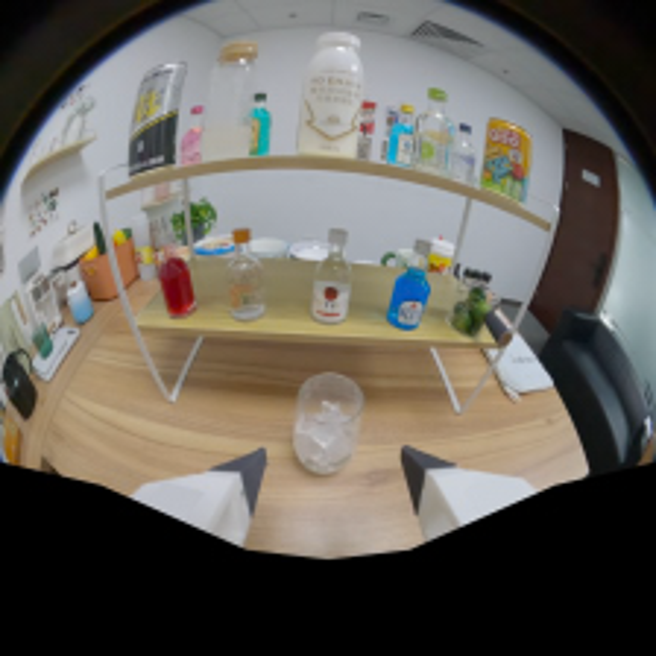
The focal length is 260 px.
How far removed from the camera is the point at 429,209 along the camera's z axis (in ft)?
6.00

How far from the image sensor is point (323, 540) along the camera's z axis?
0.709 ft

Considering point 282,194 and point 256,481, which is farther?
point 282,194

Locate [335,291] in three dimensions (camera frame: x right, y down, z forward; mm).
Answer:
(7, -38, 249)

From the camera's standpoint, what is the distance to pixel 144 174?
0.15 m

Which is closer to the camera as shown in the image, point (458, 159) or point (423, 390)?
point (458, 159)

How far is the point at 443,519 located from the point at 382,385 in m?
0.36

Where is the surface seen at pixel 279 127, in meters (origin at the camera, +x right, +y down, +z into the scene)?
(-0.357, -1.496, 1.413)

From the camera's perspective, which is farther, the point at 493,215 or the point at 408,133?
the point at 493,215

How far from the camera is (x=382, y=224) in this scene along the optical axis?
1.92 meters

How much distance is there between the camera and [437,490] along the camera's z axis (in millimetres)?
74

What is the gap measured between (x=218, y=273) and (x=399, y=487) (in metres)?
0.40

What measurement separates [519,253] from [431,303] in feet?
8.54

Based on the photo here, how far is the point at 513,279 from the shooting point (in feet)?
7.22

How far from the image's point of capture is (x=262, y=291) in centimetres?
26.2

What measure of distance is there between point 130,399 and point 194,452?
0.554ft

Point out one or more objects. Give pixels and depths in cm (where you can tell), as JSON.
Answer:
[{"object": "clear glass", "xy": [326, 423]}, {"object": "orange cap", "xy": [241, 235], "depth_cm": 22.3}, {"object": "red label", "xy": [332, 282], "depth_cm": 24.4}, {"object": "blue bottle", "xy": [411, 297], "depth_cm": 25.4}]

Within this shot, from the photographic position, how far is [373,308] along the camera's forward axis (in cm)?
31.0
